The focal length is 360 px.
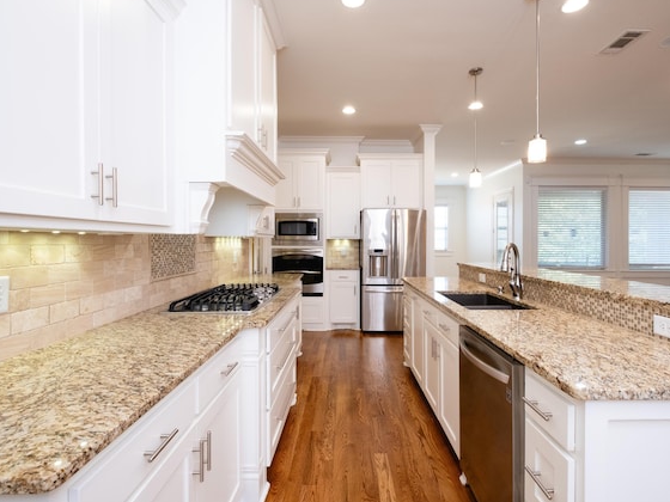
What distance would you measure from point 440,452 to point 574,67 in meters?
3.49

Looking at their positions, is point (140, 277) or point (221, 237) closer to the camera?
point (140, 277)

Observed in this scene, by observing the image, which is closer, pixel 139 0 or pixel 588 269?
pixel 139 0

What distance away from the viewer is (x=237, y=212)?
266 cm

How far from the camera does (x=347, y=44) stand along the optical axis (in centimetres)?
296

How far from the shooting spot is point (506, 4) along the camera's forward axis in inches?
95.0

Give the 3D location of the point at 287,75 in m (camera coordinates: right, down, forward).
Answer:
(-0.45, -1.70, 3.53)

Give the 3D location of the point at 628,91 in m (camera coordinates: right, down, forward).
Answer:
(3.16, -1.71, 3.74)

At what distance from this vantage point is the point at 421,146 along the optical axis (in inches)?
204

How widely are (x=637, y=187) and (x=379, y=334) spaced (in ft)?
19.5

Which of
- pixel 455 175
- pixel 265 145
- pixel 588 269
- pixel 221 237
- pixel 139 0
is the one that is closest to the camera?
pixel 139 0

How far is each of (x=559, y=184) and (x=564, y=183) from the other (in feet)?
0.31

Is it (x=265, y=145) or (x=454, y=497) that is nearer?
(x=454, y=497)

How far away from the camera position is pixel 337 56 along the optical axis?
3.15 m

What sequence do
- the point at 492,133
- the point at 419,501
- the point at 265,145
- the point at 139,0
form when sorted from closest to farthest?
the point at 139,0 → the point at 419,501 → the point at 265,145 → the point at 492,133

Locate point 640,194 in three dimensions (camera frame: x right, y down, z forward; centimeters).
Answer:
(590, -110, 671)

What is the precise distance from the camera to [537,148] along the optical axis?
235 centimetres

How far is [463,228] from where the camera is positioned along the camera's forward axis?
379 inches

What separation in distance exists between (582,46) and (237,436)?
3.72 metres

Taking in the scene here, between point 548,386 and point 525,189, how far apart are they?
6655 mm

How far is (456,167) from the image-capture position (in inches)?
300

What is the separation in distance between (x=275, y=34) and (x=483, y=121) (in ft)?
10.5

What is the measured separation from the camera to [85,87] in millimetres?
1059
